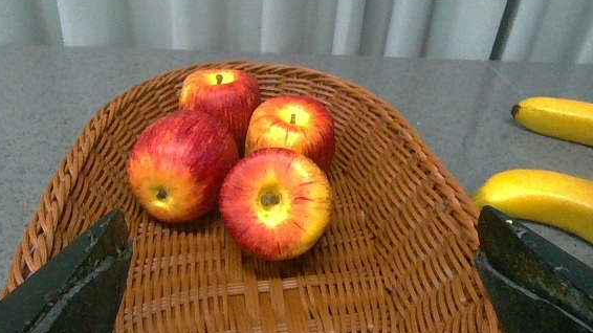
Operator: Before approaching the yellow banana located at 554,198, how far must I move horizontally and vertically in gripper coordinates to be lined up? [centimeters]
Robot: The gripper should go 21.1cm right and 13.0cm down.
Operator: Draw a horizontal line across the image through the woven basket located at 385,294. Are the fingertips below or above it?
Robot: In the image, the fingertips are above the woven basket located at 385,294.
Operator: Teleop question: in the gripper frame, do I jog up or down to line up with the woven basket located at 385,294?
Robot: Move the gripper down.
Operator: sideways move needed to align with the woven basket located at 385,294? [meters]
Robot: From here, 0.067m right.
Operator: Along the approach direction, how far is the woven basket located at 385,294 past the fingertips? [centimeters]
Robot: Roughly 8.6cm.
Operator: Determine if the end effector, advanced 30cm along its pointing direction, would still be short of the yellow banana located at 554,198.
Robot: No.
